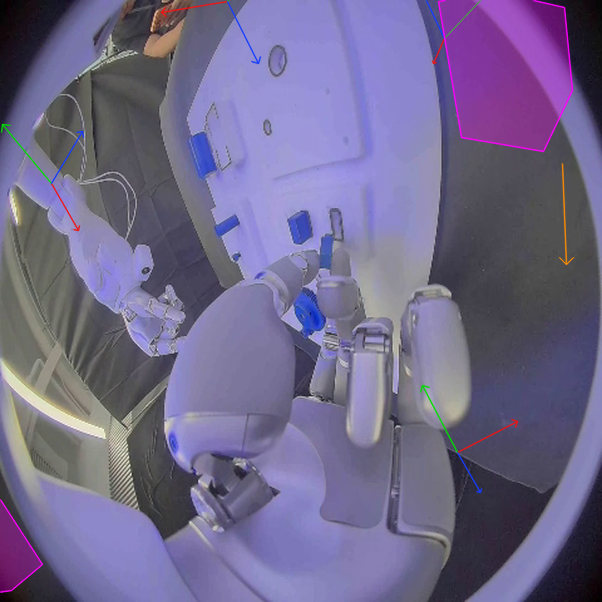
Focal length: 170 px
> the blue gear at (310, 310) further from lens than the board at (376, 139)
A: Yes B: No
A
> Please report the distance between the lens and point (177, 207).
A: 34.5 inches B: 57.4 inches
A
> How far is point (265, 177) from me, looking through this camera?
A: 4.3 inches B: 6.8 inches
B
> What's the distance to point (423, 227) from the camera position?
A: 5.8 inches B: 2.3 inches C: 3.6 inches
C
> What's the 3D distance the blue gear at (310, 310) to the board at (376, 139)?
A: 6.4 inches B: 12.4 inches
A
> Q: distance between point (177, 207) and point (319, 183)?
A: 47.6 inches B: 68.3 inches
A
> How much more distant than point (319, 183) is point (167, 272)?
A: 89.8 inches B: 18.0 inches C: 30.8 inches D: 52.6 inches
C
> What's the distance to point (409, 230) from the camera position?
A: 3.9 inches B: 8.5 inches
A
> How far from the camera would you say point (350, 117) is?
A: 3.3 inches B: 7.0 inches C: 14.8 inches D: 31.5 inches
A
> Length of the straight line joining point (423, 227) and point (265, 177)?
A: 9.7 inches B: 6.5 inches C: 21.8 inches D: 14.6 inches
B
